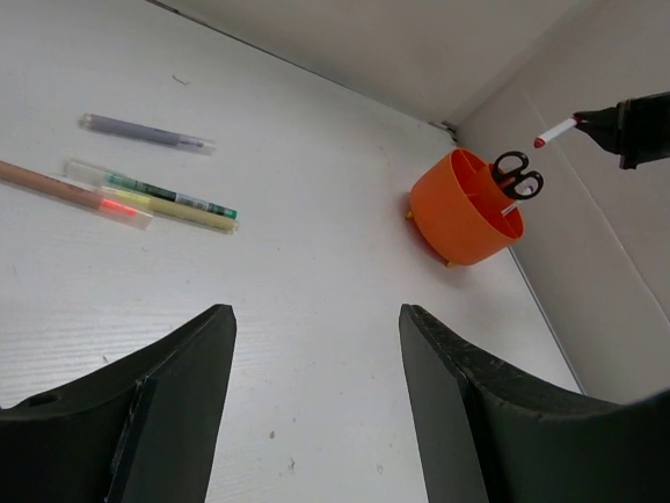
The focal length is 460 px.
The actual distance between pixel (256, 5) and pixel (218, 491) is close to 564 mm.
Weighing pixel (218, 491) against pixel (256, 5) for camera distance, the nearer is pixel (218, 491).
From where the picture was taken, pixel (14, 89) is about 353 mm away.
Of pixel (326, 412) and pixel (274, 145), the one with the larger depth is pixel (274, 145).
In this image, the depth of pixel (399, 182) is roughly 677 mm.
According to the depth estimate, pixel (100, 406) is 68 mm from the camera.
